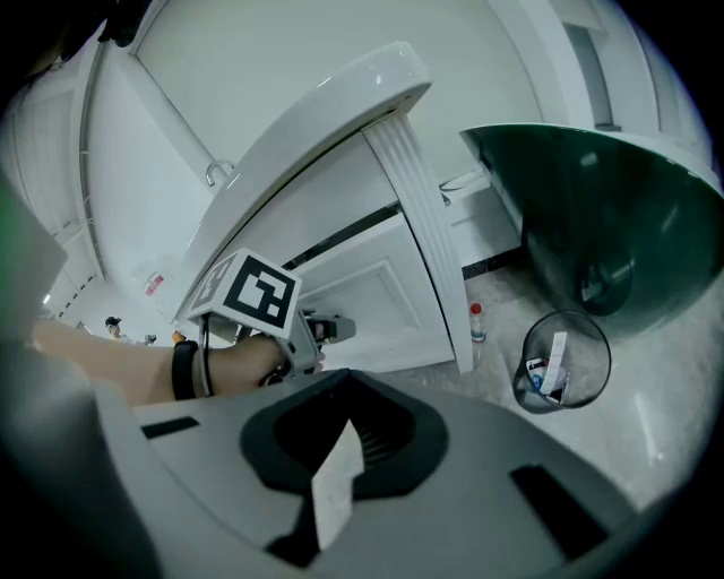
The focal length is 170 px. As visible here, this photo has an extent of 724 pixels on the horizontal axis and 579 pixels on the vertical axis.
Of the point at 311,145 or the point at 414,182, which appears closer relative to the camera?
the point at 311,145

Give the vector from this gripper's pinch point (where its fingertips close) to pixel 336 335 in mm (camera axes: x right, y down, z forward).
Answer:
(-19, 4, 99)

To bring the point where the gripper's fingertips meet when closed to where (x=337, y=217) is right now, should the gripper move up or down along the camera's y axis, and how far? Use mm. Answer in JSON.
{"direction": "up", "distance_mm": 142}

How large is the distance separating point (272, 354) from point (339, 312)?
0.135 m

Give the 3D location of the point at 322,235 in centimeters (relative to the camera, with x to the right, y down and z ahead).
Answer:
(-4.7, -7.2, 22.3)

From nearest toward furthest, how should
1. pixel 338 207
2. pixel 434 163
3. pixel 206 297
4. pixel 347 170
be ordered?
pixel 206 297 → pixel 347 170 → pixel 338 207 → pixel 434 163

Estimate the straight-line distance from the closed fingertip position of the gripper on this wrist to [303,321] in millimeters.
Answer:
67

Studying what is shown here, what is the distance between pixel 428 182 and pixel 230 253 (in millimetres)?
317

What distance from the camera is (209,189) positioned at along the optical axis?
57.3 cm

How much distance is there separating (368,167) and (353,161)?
0.017m

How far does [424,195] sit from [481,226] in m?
0.613

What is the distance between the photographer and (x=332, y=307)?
0.835 ft

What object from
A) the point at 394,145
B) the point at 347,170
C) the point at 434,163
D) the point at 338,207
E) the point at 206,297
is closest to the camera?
the point at 206,297

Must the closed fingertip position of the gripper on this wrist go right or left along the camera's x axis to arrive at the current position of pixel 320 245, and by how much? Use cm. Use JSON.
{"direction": "left", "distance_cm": 4.6}

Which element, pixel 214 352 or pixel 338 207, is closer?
pixel 214 352

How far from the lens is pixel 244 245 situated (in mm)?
242

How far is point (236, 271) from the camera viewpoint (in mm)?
117

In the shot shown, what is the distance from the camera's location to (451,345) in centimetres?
39.4

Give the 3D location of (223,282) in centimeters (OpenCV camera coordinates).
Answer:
(-9.9, -0.5, 10.7)

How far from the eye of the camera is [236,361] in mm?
125

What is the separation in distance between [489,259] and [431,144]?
565 millimetres

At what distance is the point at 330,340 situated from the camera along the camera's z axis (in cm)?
19.8

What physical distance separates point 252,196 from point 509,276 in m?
0.952

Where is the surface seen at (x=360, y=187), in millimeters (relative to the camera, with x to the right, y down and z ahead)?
(3, -115, 176)

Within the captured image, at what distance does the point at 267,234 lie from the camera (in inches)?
8.93

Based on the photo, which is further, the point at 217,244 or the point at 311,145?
the point at 217,244

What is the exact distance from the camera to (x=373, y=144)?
0.466ft
